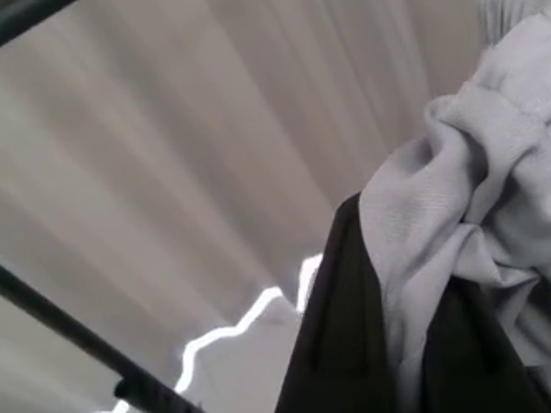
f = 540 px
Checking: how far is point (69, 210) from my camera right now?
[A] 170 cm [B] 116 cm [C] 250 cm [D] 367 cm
[B]
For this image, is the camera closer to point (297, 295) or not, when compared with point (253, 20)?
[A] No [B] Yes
[A]
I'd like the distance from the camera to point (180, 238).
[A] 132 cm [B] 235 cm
[A]
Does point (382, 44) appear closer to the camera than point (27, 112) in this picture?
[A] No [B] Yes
[A]
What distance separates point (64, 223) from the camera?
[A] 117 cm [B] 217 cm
[A]
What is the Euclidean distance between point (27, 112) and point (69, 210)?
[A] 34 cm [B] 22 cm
[B]
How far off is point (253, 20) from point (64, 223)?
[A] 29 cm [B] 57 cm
[B]
